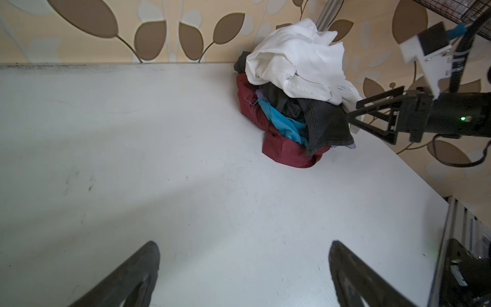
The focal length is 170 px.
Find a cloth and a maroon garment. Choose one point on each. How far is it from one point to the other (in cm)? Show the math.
Cloth: at (292, 129), depth ≈ 38.1 cm
Maroon garment: at (282, 149), depth ≈ 36.8 cm
Offset across the image ≈ 4.9 cm
Depth offset = 38.1 − 36.8 = 1.3 cm
Straight-line distance = √(offset across the image² + depth offset²) = √(4.9² + 1.3²) = 5.1 cm
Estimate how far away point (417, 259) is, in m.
0.355
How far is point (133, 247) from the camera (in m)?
0.214
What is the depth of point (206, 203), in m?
0.276
